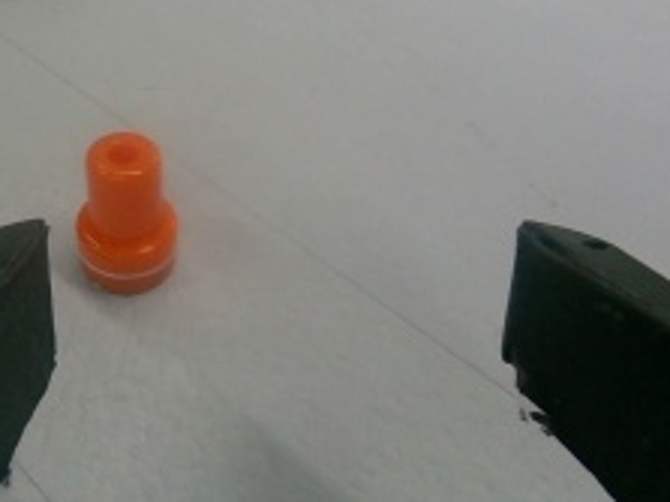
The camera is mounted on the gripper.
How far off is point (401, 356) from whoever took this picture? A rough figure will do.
7 in.
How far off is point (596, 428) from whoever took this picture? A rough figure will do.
3 in.
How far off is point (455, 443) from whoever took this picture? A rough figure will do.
6 in.
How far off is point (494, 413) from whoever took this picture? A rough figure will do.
7 in.
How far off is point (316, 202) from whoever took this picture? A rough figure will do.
8 in.
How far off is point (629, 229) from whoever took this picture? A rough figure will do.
8 in.
